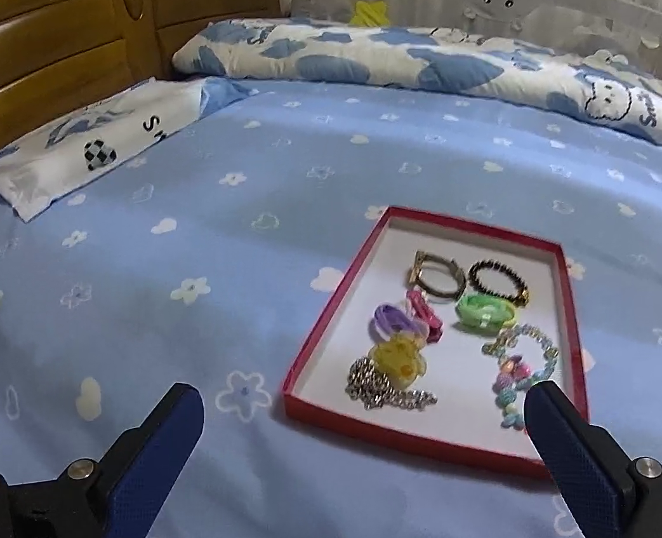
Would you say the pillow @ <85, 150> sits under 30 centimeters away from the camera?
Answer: Nope
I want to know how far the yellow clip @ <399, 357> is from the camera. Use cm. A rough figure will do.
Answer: 29 centimeters
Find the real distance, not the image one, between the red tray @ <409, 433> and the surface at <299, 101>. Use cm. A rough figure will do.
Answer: 87 centimeters
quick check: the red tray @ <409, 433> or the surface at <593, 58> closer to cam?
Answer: The red tray @ <409, 433>
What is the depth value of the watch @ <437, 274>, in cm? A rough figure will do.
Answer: 40 centimeters
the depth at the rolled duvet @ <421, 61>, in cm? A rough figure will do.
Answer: 99 centimeters
